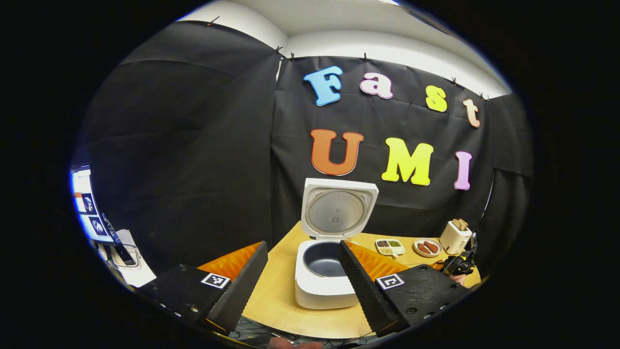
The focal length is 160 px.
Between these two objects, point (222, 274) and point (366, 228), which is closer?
point (222, 274)

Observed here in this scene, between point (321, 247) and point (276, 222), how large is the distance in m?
0.623

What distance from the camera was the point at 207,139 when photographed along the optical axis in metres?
0.561

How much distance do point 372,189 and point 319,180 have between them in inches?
6.36

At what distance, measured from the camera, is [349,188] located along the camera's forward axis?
1.389ft

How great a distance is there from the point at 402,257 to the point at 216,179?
96.7 cm

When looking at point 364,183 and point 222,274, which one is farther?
point 364,183

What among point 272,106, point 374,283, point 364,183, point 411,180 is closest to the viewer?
point 374,283

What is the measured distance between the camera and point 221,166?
0.653m

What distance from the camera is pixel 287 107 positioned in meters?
0.908

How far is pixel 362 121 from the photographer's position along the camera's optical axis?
0.842 m

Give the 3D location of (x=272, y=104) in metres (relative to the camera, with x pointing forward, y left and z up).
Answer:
(0.878, 0.236, 0.525)

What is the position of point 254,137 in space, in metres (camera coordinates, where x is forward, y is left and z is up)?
(0.807, 0.307, 0.248)

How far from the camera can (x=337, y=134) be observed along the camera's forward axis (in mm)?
886

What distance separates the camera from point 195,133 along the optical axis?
0.504 meters

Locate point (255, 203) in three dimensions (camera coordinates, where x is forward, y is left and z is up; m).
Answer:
(0.861, 0.319, -0.182)

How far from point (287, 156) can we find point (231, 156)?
0.355 m

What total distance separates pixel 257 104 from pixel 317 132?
416 mm

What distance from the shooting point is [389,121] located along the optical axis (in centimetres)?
79.5

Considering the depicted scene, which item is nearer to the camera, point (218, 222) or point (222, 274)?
point (222, 274)

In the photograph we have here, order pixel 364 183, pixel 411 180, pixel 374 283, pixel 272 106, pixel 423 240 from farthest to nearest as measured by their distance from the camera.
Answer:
1. pixel 272 106
2. pixel 411 180
3. pixel 423 240
4. pixel 364 183
5. pixel 374 283

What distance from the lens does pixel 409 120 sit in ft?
2.477

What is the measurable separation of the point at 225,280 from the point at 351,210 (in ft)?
1.473
